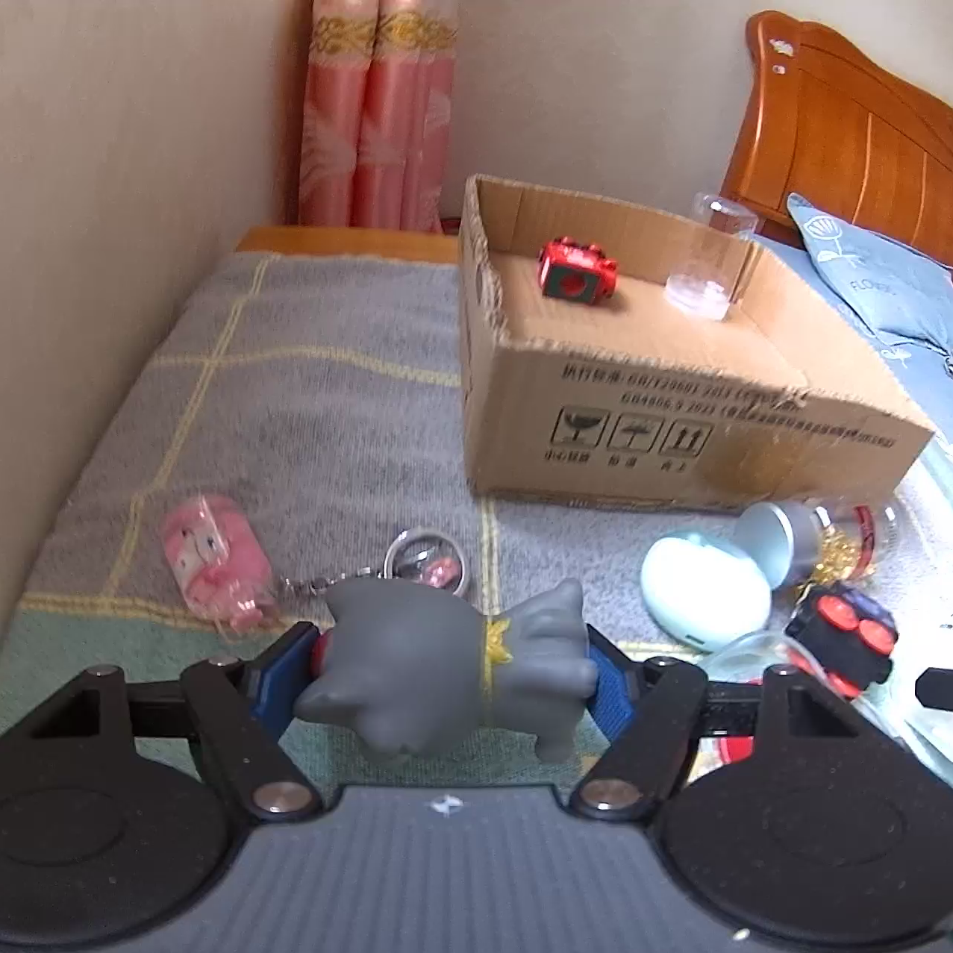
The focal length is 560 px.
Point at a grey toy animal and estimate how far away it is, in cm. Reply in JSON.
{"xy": [413, 669], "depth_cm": 11.7}
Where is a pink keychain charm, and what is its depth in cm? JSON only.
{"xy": [218, 560], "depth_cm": 17.3}
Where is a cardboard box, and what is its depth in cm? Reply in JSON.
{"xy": [628, 398], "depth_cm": 19.7}
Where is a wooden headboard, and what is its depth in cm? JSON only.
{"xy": [835, 129], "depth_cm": 86.2}
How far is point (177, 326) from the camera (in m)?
0.298
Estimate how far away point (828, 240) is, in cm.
92.6
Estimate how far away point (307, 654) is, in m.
0.121
